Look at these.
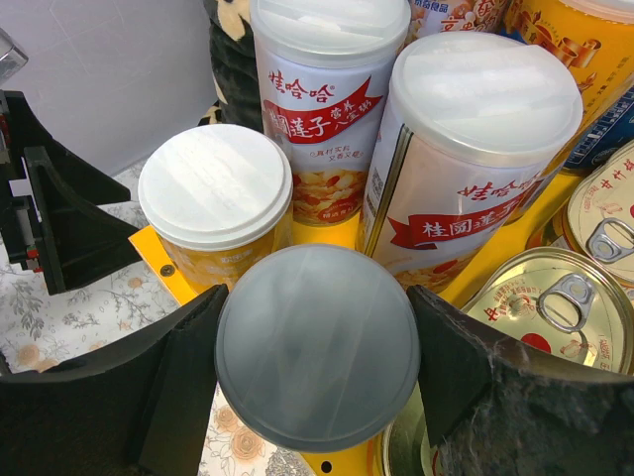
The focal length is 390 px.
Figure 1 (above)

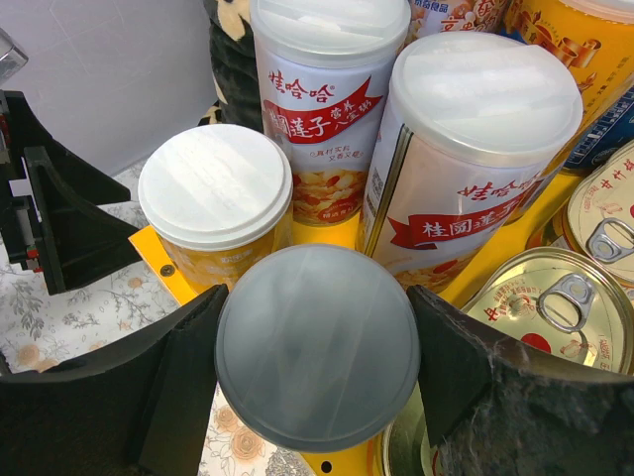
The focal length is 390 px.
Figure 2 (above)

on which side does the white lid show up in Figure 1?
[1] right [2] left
2
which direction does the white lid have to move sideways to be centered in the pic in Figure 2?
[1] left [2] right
2
